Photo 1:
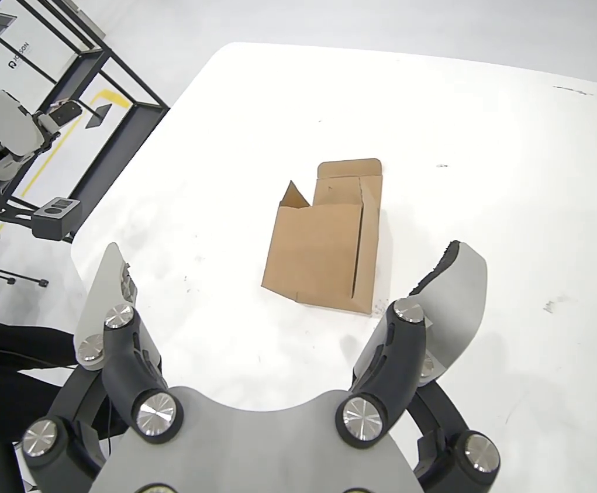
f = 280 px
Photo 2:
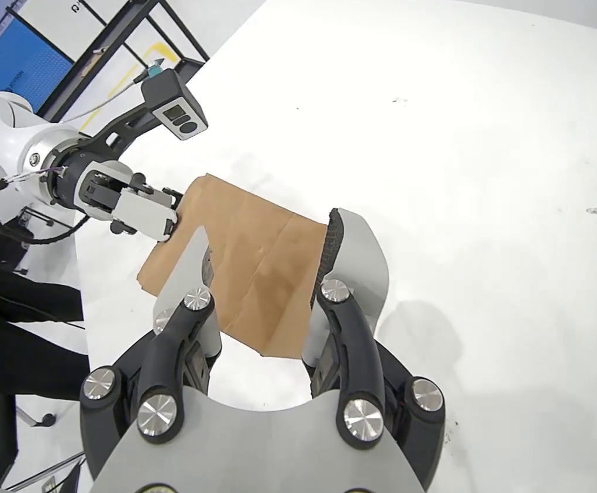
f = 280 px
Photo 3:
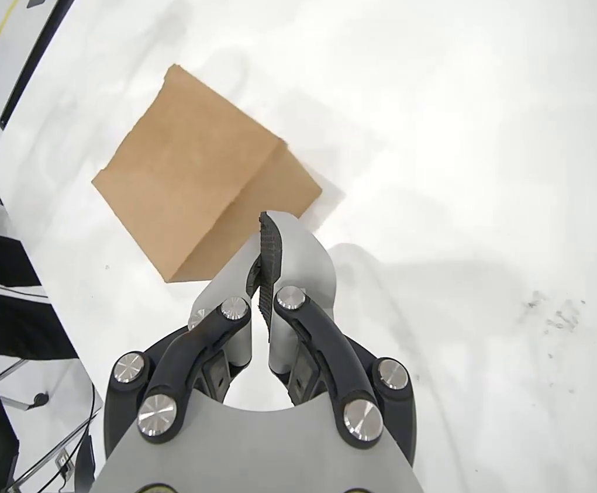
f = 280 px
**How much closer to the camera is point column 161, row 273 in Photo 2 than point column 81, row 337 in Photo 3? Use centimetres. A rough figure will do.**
10 centimeters

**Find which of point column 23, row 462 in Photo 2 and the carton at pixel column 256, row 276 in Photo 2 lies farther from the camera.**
point column 23, row 462 in Photo 2

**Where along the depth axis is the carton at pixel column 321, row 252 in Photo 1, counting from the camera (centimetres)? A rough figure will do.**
25 centimeters

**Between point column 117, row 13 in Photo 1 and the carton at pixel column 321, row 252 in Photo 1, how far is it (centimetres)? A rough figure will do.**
471 centimeters

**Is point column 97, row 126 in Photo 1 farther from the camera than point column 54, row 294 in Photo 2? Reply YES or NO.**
YES

